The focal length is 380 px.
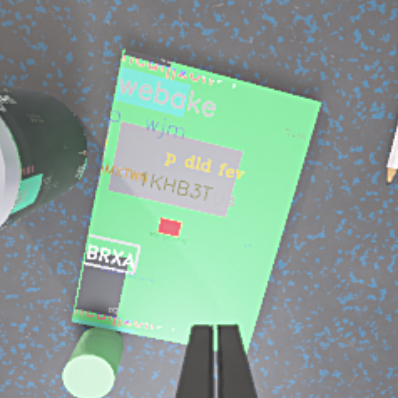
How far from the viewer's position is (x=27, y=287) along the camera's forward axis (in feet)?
0.942

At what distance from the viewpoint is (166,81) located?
0.816 feet

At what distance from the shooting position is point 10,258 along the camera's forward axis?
283 mm

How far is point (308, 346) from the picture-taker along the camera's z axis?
0.979 ft

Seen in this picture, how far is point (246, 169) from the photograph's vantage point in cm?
26.0

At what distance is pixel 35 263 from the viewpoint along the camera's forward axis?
0.283 metres
